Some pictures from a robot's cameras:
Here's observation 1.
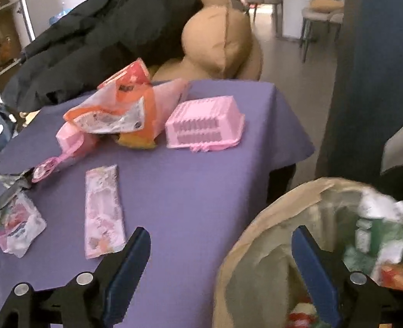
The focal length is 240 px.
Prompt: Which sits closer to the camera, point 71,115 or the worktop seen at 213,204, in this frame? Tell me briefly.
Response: Going with the worktop seen at 213,204.

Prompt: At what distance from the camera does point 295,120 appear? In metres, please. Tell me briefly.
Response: 0.397 meters.

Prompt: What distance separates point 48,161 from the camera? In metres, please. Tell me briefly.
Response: The camera is 0.280 meters from point 48,161.

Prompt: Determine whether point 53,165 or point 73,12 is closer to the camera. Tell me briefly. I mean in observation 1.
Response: Point 53,165 is closer to the camera.

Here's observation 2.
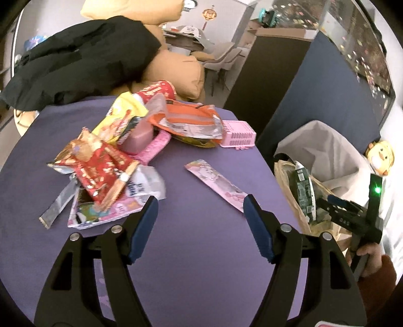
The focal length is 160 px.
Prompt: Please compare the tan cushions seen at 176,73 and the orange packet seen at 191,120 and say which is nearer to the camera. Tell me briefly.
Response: It's the orange packet.

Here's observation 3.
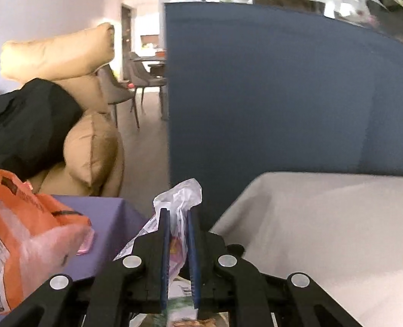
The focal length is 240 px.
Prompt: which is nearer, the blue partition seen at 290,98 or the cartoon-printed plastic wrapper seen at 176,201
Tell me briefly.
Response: The cartoon-printed plastic wrapper is closest.

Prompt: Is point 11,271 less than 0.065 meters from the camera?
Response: No

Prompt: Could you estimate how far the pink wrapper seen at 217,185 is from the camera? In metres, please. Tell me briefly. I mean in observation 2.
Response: About 0.209 meters from the camera.

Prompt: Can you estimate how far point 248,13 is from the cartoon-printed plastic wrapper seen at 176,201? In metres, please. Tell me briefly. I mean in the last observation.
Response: roughly 0.305 meters

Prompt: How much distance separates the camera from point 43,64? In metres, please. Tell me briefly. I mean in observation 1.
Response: 0.520 meters or so.

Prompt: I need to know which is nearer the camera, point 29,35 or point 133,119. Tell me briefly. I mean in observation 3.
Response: Point 29,35 is nearer the lens.

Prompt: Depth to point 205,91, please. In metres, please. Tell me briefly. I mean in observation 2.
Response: Looks like 2.215 meters.

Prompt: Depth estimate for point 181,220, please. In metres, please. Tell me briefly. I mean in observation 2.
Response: Depth: 0.168 meters.

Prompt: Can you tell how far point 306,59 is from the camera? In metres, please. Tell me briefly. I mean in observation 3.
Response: Maybe 0.317 meters.

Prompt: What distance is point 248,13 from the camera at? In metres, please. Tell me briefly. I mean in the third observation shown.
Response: About 0.294 meters from the camera.

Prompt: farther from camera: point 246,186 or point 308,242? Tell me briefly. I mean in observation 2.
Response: The more distant is point 246,186.

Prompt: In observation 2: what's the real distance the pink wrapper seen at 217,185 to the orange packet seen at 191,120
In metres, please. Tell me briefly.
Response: approx 0.131 meters

